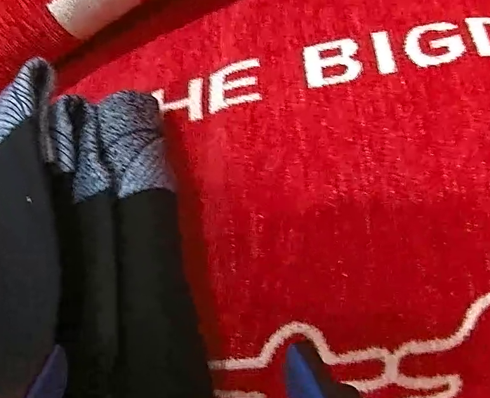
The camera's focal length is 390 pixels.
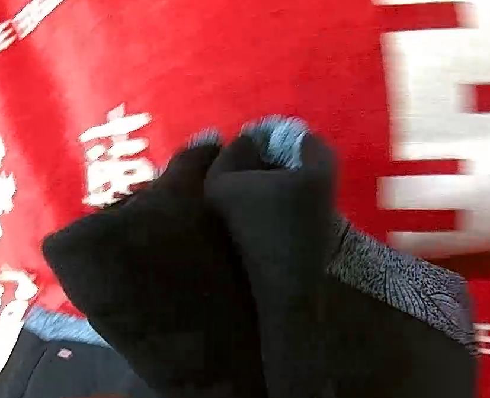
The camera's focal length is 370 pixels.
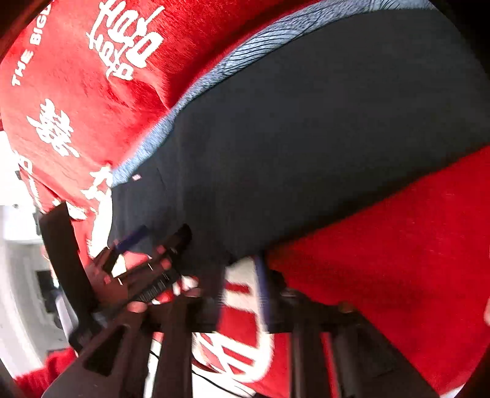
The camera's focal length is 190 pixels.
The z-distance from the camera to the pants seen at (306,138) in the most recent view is 0.116 m.
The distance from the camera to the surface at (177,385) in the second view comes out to 0.066 m.
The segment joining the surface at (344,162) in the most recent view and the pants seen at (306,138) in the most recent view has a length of 0.029 m.
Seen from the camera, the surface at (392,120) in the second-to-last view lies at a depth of 0.211 m.
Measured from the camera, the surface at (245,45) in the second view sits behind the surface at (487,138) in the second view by 0.062 m.
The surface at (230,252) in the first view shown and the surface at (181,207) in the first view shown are 0.031 m apart.
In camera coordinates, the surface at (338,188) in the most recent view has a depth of 0.107 m.
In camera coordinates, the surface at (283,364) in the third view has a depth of 0.134 m.
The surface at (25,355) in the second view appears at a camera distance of 0.438 m.
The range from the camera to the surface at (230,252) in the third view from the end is 0.155 m.
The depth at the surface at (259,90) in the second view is 0.252 m.
